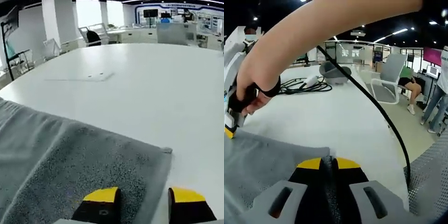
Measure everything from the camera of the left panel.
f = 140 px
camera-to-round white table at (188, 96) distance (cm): 23.2
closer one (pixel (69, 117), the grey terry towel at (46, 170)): grey terry towel at (46, 170)
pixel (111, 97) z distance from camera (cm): 27.0
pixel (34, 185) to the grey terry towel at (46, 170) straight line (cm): 2.6
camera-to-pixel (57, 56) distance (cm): 98.3
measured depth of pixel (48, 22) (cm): 359.2
